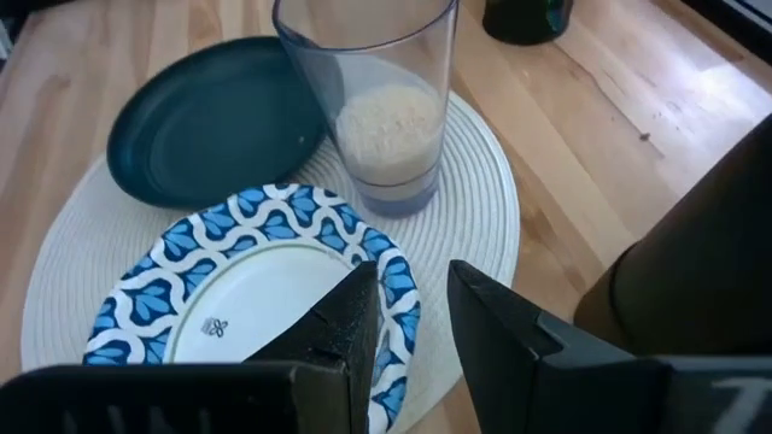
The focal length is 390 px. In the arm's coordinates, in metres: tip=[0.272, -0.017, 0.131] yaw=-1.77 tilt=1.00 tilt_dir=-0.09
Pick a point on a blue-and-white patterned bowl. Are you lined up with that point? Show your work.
Blue-and-white patterned bowl: at (278, 212)
Going straight down, the gripper lands at: (447, 392)
Gap right in the picture: about -0.100 m
Gap up in the picture: about 0.105 m
Picture right, in the arm's axes = (cos(yaw), sin(yaw)) = (cos(-1.77), sin(-1.77)) = (-0.198, -0.980)
Picture up, in the arm's axes = (-sin(yaw), cos(yaw)) = (0.980, -0.198)
Move = gap right * picture right + gap up * picture up = -0.100 * (-0.198, -0.980) + 0.105 * (0.980, -0.198) = (0.123, 0.077) m
Target = tip + move = (0.272, -0.017) + (0.123, 0.077) = (0.395, 0.060) m
Length of the move = sqrt(0.123^2 + 0.077^2) = 0.145 m
Lined up (within 0.02 m)? 0.145 >= 0.02, so no
